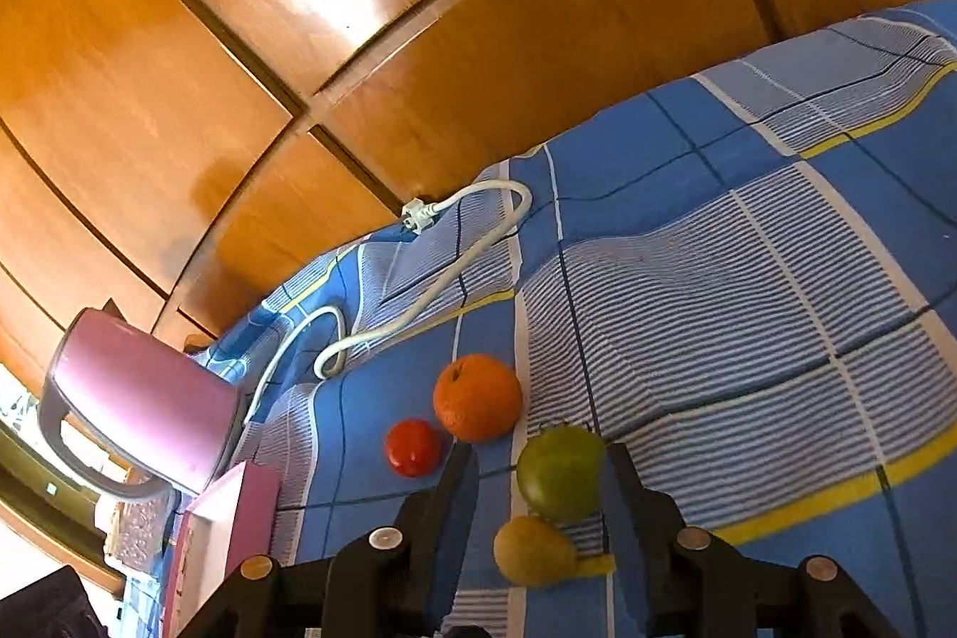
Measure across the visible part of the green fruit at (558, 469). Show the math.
Real size ≈ 3.3 cm
Opposite edges: (554, 521), (563, 425)
Apparent size = √((563 - 554)² + (521 - 425)²) = 96 px
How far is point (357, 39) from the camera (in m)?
0.28
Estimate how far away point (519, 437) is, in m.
0.19
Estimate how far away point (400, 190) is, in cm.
38.9
